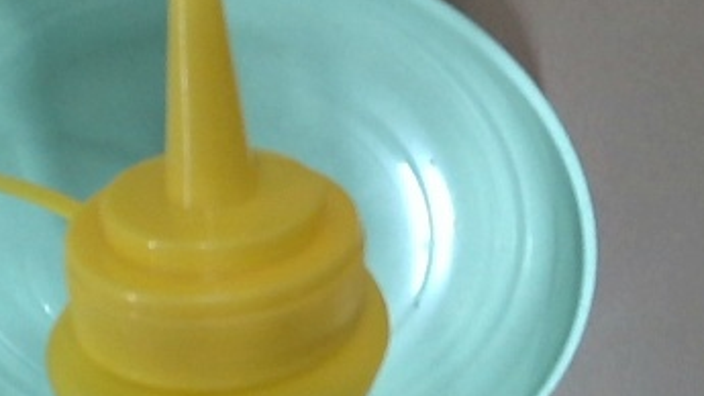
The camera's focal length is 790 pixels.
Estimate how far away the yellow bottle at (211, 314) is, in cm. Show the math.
Physical span ≈ 4.4 cm
Endpoints: (57, 395), (361, 236)
Span in the image = √((361 − 57)² + (395 − 236)²) = 343 px
Depth = focal length × physical span / span in the image = 790 × 4.4 / 343 = 10.1 cm
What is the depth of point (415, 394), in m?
0.251
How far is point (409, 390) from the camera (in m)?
0.251
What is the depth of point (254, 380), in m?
0.098
